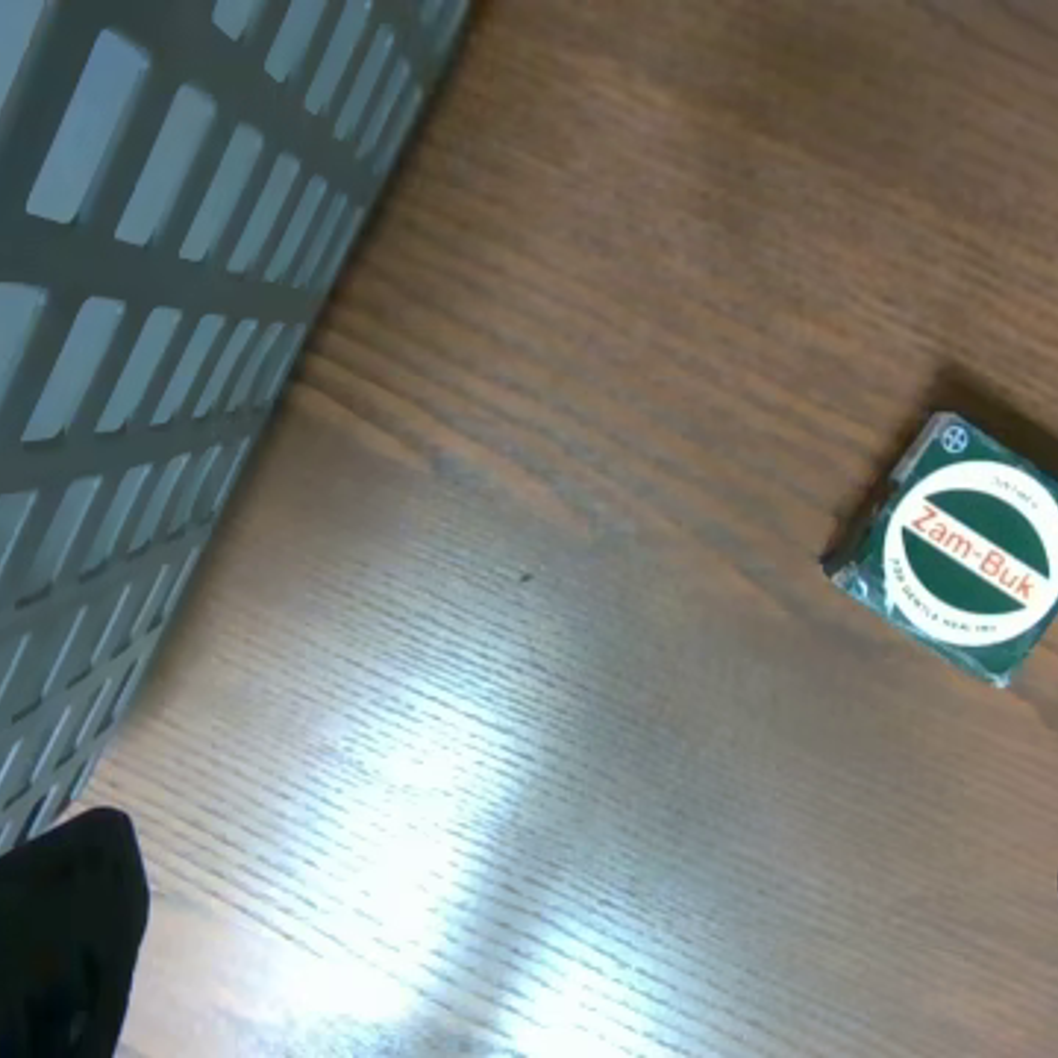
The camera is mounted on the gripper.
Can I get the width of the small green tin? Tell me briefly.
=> Width-wise, the small green tin comes in at 6.2 centimeters.
